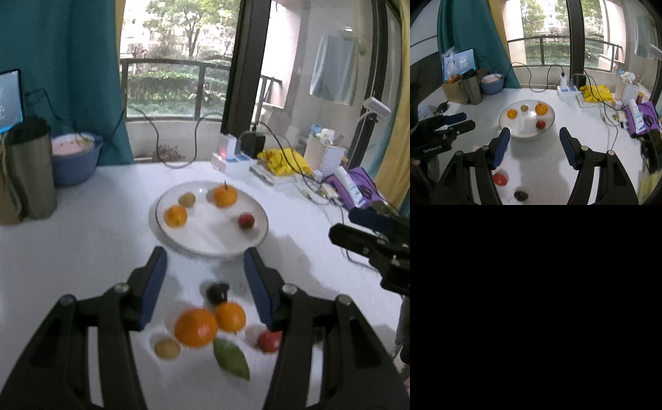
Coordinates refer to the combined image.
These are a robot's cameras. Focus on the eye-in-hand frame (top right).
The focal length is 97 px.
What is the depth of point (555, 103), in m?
0.381
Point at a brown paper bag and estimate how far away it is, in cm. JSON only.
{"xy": [454, 93], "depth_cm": 39.2}
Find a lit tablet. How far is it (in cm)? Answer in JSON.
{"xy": [460, 63], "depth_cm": 42.4}
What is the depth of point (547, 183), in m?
0.146
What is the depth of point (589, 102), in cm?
32.6
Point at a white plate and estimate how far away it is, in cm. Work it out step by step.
Pixel: (525, 126)
Edge pixels: (498, 119), (554, 119)
Apparent size = 554 - 498 = 56 px
True size ≈ 17.0 cm
Distance from the camera = focal length · true size / apparent size = 97 · 17.0 / 56 = 29.4 cm
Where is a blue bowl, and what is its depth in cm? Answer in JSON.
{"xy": [492, 83], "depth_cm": 42.7}
